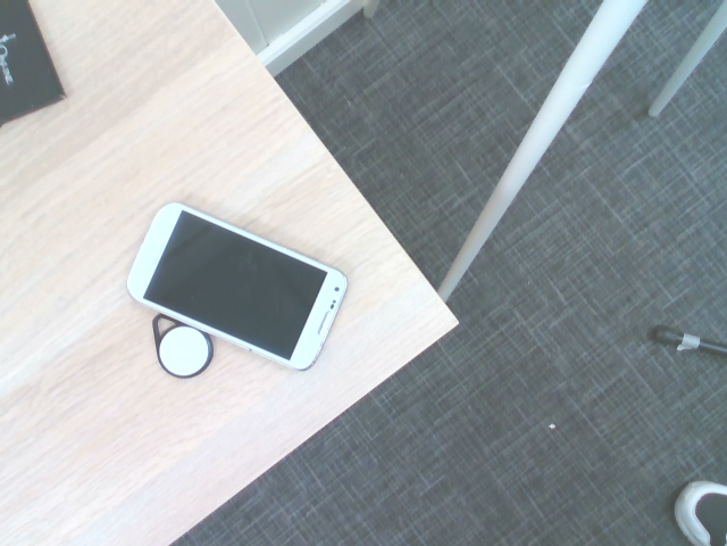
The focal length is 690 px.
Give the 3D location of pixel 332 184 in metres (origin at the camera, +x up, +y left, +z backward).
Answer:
(0.054, 0.021, -0.451)

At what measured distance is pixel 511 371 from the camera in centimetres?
117.3

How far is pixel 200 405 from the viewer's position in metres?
0.45

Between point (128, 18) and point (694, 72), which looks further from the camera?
point (694, 72)

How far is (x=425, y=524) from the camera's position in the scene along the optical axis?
1.16 m

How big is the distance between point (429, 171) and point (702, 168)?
1.521ft

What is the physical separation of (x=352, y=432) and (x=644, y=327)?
1.726 feet

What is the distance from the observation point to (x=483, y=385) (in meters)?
1.17

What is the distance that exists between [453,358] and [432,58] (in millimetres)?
526

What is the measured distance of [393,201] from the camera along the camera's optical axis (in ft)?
3.97

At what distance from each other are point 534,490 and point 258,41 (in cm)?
86.8

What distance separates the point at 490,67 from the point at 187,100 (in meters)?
0.86

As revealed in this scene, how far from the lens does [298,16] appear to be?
1137 mm

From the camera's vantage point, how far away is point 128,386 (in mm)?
448

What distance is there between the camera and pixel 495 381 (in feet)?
3.85

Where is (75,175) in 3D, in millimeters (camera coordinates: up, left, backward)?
(59, 189, -452)

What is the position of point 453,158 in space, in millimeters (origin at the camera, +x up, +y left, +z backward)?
(190, -156, -1211)

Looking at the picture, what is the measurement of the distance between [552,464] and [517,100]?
62.7 centimetres

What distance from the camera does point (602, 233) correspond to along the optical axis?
3.885 feet

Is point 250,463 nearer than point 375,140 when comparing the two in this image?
Yes

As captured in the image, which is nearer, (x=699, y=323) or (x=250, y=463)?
(x=250, y=463)
